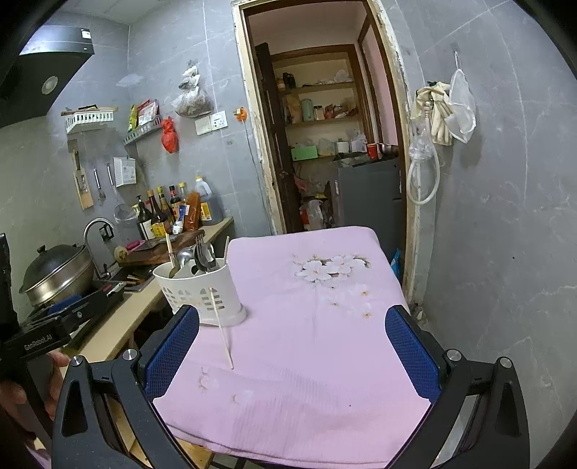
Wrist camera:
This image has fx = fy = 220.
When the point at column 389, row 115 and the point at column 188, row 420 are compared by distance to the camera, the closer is the point at column 188, row 420.
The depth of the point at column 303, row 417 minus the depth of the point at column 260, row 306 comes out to -25 centimetres.
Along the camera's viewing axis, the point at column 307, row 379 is 28 centimetres out.
